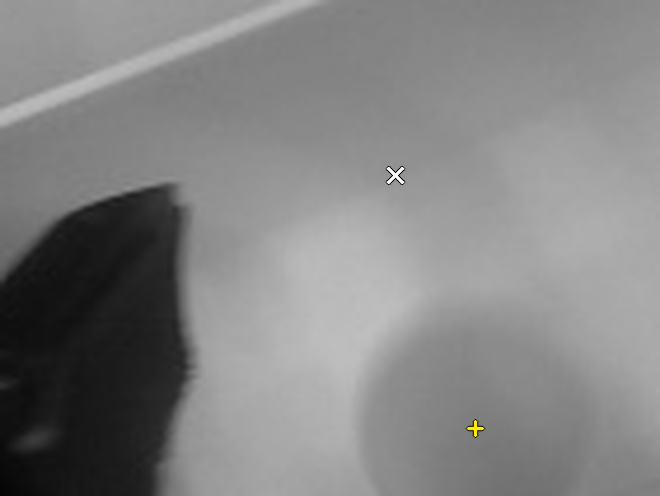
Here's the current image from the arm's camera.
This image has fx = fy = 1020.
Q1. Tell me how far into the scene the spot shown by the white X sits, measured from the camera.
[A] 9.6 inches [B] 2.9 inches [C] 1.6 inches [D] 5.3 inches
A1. A

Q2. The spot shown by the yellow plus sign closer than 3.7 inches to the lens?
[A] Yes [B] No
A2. B

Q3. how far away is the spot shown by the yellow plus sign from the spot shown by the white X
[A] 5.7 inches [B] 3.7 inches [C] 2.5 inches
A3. C

